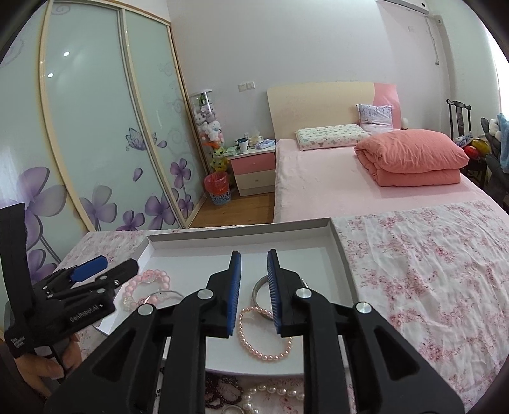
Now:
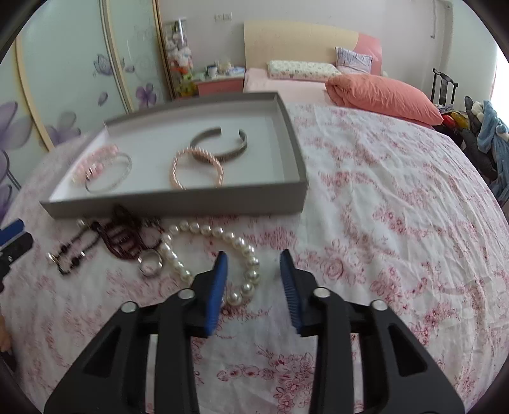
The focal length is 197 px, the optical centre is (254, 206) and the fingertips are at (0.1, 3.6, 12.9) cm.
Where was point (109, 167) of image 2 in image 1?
[164, 300]
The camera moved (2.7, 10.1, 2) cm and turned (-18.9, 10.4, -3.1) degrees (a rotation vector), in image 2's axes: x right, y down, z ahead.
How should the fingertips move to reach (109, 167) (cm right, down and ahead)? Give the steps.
In image 1: (164, 300)
Lens distortion: too large to triangulate
Estimated depth ≈ 21.7 cm
Right of the camera ≈ -20.2 cm
Down from the camera ≈ -5.6 cm
Offset = (right, down, depth) - fingertips = (-20.2, -5.6, 21.7) - (0.1, 3.6, 12.9) = (-20.3, -9.2, 8.8) cm
Is that point where the fingertips would close? no
